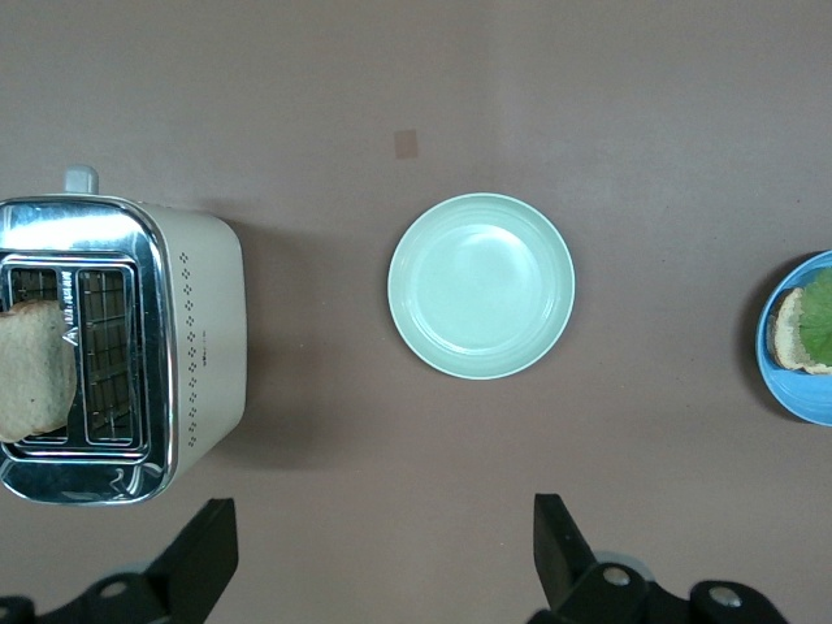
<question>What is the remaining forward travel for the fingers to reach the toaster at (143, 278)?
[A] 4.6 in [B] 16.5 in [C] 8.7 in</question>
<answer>C</answer>
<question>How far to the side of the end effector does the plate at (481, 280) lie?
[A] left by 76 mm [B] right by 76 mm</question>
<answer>B</answer>
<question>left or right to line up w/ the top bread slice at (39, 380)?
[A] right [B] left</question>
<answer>B</answer>
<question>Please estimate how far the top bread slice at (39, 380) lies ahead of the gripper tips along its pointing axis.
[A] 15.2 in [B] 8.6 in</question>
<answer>B</answer>
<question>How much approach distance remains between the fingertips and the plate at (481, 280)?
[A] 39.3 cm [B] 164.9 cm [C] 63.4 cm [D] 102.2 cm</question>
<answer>A</answer>
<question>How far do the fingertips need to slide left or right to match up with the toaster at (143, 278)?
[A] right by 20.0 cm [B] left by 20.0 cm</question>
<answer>B</answer>
